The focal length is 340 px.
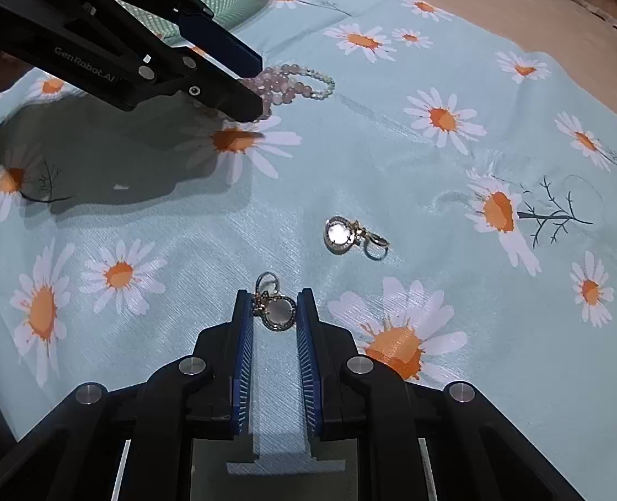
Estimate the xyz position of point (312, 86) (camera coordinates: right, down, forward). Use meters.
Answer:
(0.004, -0.104, 0.198)

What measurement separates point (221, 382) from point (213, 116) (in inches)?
5.95

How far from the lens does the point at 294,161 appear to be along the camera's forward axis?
6.44 inches

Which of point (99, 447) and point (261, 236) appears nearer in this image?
point (99, 447)

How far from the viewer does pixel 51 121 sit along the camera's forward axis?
173mm

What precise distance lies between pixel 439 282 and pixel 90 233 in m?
0.156

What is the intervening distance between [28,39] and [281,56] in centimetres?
17.9

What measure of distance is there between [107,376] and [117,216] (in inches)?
2.91

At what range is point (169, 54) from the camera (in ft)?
0.369

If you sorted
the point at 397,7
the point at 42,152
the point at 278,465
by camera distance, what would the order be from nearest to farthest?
1. the point at 278,465
2. the point at 42,152
3. the point at 397,7

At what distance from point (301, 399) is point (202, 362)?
0.146 feet

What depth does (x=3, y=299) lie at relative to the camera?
4.87 inches

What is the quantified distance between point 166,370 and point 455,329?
0.344 ft

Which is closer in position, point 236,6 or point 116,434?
point 116,434

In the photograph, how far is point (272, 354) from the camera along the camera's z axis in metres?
0.116

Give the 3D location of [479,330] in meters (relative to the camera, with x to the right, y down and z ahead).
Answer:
(0.071, 0.034, 0.124)

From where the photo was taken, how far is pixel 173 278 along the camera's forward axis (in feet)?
0.413

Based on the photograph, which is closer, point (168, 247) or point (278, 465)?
point (278, 465)

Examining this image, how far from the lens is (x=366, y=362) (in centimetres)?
8.3

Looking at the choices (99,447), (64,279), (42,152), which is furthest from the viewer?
(42,152)

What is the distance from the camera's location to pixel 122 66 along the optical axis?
0.090 m

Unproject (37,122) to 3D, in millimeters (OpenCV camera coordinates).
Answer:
(-194, -89, 174)

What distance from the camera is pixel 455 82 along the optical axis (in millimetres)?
213
